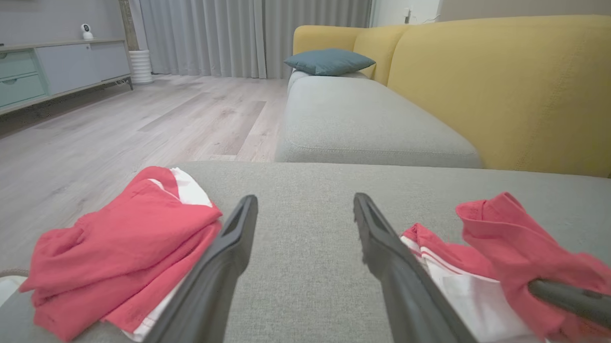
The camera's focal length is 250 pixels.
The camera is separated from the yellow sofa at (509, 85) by 24.6 inches.
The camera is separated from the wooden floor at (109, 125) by 65.0 inches.
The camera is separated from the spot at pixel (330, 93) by 41.8 inches.
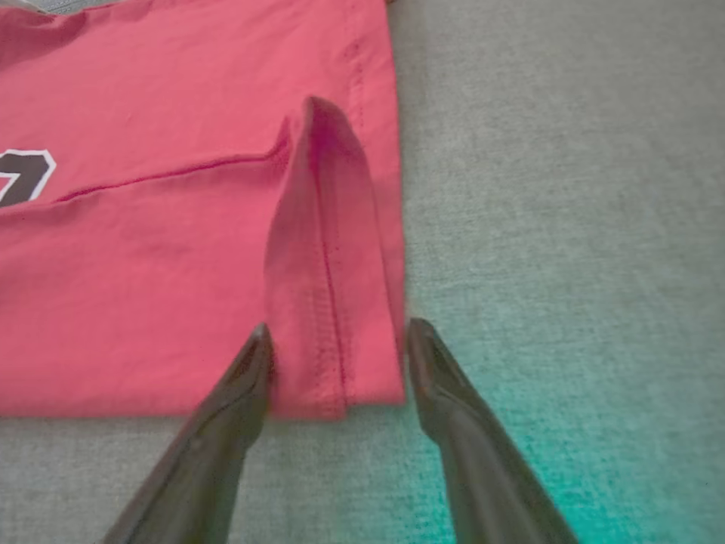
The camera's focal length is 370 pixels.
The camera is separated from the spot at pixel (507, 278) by 4.3 inches.
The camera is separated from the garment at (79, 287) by 4.5 inches.
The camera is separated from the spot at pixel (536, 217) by 4.6 inches.
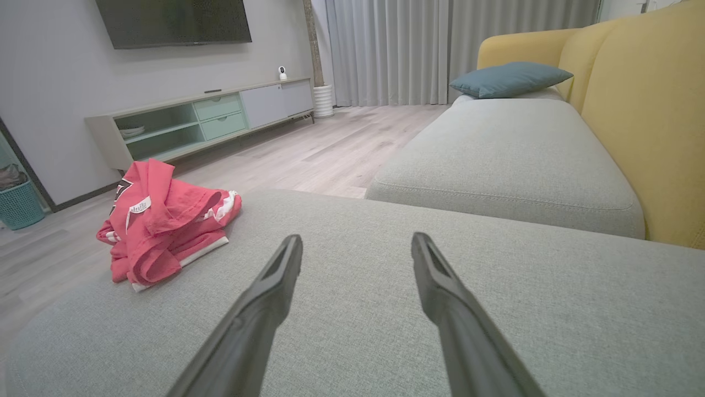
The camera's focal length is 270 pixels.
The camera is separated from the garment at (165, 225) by 13.8 inches.
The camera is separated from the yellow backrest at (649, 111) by 21.6 inches.
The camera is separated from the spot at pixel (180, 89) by 88.2 inches.
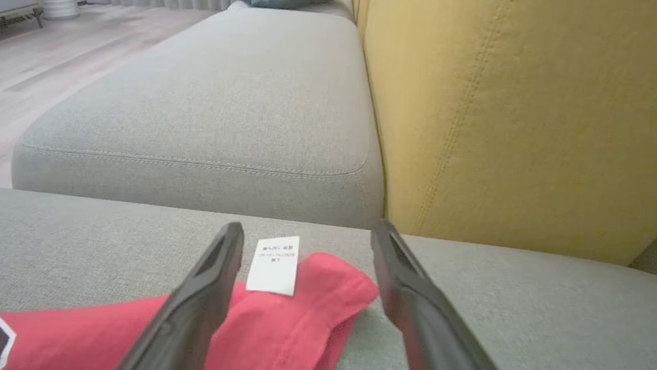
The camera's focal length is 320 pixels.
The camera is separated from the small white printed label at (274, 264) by 6.7 inches.
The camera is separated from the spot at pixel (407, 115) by 16.8 inches.
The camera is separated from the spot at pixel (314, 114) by 20.5 inches.
